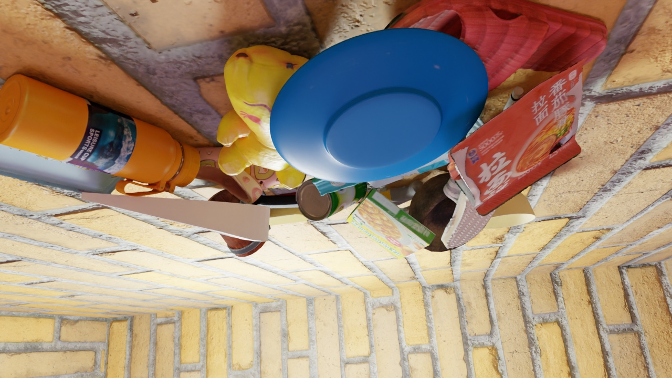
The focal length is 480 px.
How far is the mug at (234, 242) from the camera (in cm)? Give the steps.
Endpoints: (216, 192), (251, 254)
Real span ≈ 13.2 cm
Apparent span = √((251 - 216)² + (254 - 192)²) = 71 px
Depth = focal length × real span / apparent span = 480 × 13.2 / 71 = 89.2 cm
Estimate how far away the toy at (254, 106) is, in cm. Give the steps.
Endpoints: (281, 49), (279, 183)
Real span ≈ 15.2 cm
Apparent span = √((281 - 279)² + (183 - 49)²) = 134 px
Depth = focal length × real span / apparent span = 480 × 15.2 / 134 = 54.4 cm
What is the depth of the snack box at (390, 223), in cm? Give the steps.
Endpoints: (359, 203), (421, 249)
Real span ≈ 14.0 cm
Apparent span = √((421 - 359)² + (249 - 203)²) = 77 px
Depth = focal length × real span / apparent span = 480 × 14.0 / 77 = 87.3 cm
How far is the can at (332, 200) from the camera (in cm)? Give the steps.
Endpoints: (296, 190), (365, 195)
Real span ≈ 11.2 cm
Apparent span = √((365 - 296)² + (195 - 190)²) = 69 px
Depth = focal length × real span / apparent span = 480 × 11.2 / 69 = 77.9 cm
